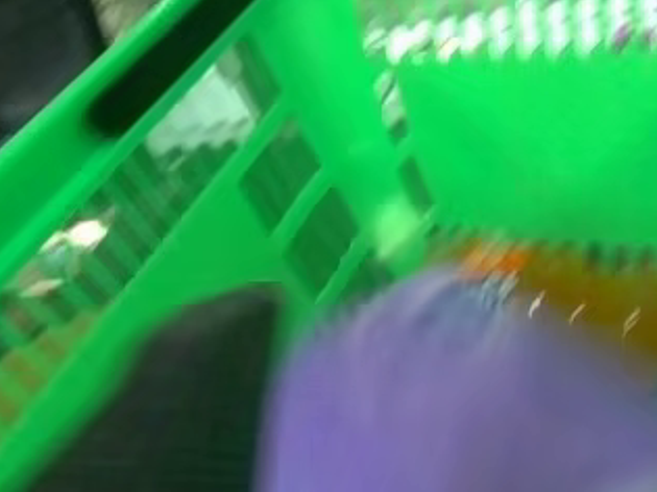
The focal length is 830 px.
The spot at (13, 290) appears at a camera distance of 27.6 cm.
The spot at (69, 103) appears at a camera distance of 28.8 cm.
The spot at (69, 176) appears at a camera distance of 28.9 cm.
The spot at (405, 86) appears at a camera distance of 33.0 cm.
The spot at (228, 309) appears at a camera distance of 9.6 cm.
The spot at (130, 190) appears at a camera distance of 30.2 cm.
